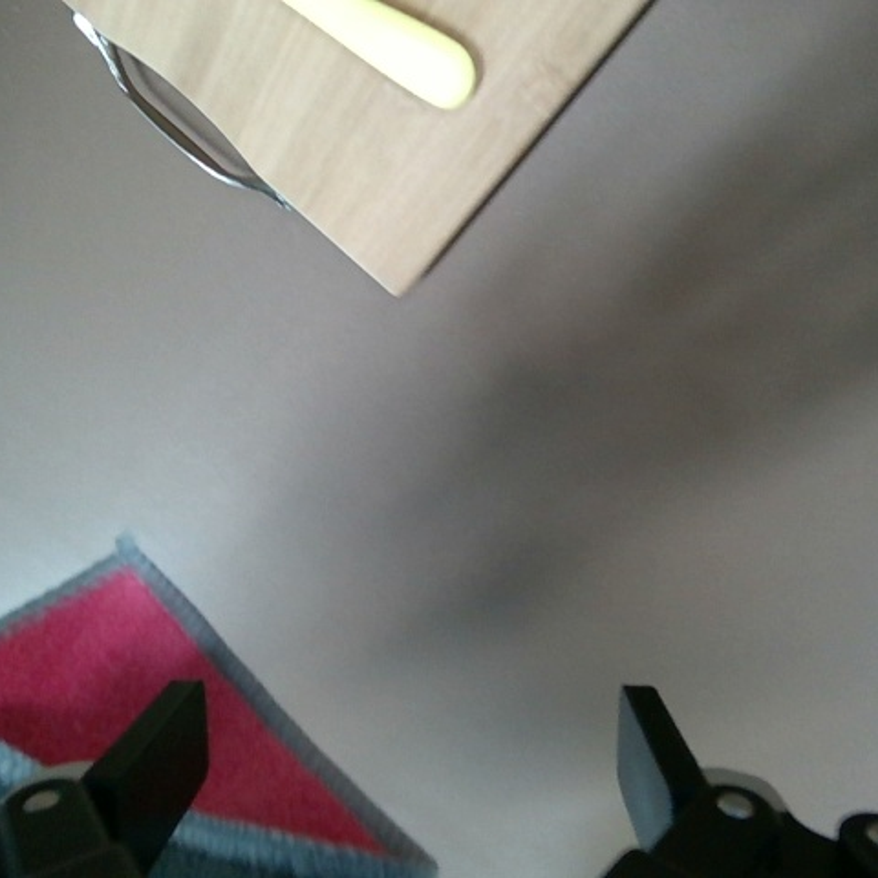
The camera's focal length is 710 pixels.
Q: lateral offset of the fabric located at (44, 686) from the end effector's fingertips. 0.087 meters to the left.
